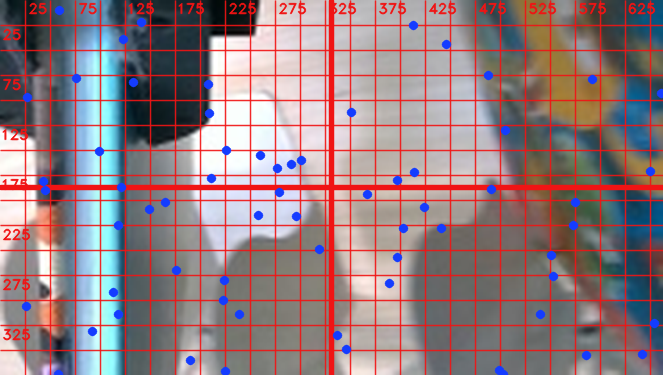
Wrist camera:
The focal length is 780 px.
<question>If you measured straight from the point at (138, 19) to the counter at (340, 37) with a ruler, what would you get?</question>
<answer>Approx. 34.6cm.</answer>
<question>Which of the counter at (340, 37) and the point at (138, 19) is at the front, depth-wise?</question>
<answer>The point at (138, 19).</answer>
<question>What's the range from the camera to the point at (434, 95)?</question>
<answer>Approx. 41.6cm.</answer>
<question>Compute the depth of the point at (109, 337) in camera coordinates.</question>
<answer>Approx. 9.5cm.</answer>
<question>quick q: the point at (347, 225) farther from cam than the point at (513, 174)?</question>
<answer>Yep.</answer>
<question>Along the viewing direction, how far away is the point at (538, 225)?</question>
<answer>Approx. 41.2cm.</answer>
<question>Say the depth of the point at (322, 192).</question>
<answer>Approx. 47.9cm.</answer>
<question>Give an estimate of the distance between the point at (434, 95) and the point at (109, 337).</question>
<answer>Approx. 33.7cm.</answer>
